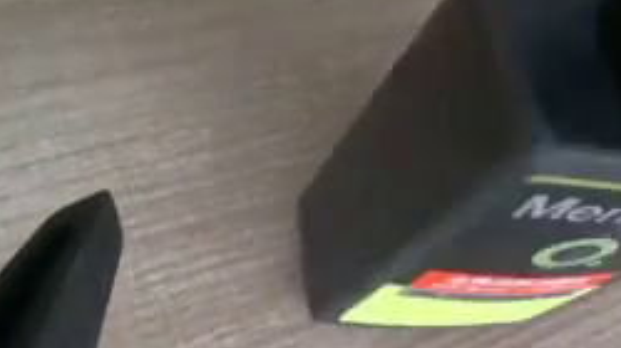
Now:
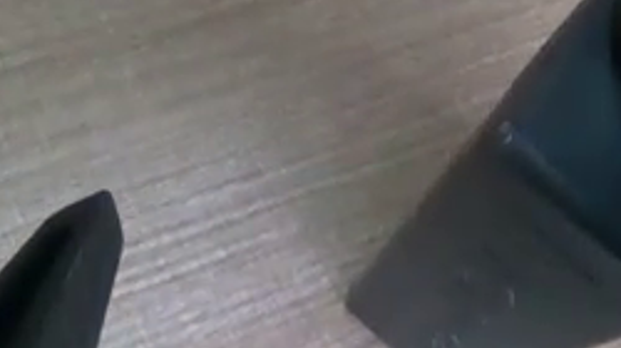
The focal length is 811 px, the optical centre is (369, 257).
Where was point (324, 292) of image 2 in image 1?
[286, 263]
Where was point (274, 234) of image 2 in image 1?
[241, 204]
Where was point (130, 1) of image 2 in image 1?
out of view
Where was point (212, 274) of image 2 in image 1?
[180, 237]
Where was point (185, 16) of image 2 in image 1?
out of view
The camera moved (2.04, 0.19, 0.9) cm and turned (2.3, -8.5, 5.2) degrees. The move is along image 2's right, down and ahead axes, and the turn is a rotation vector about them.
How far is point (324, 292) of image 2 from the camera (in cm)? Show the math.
Match in image 1: (286, 263)
Lens distortion: small
Corrected for the turn = (286, 263) rotated by (-2.3, 8.5, -5.2) degrees = (409, 298)
Parallax in x = 409 - 324 = 85 px
Pixels from centre = 409 - 369 = 40 px
Depth = (focal length * move right - pixels from centre * move ahead) / parallax = (811 * 2.04 - 40 * 0.9) / 85 = (1654.44 - 36) / 85 = 1618.44 / 85 = 19.0 cm
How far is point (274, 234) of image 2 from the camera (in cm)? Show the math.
Match in image 1: (241, 204)
Lens distortion: small
Corrected for the turn = (241, 204) rotated by (-2.3, 8.5, -5.2) degrees = (360, 243)
Parallax in x = 360 - 274 = 86 px
Pixels from centre = 360 - 369 = -9 px
Depth = (focal length * move right - pixels from centre * move ahead) / parallax = (811 * 2.04 - (-9) * 0.9) / 86 = (1654.44 - (-8.1)) / 86 = 1662.54 / 86 = 19.3 cm
